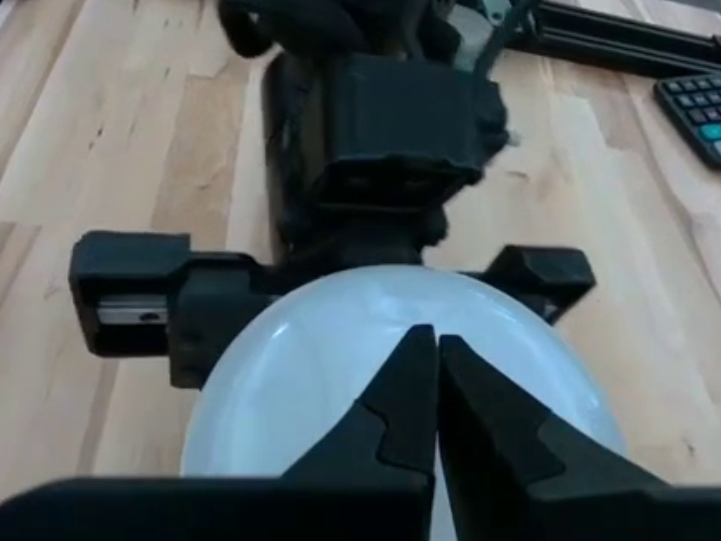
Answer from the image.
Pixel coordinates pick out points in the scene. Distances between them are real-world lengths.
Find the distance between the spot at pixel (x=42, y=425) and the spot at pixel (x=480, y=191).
Close to 22.5 centimetres.
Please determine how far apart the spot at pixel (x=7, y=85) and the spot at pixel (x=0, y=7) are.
About 5.8 centimetres, straight-line.
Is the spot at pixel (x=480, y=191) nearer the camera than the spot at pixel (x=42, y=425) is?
no
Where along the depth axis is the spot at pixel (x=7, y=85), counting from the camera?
It's 27.6 centimetres away.
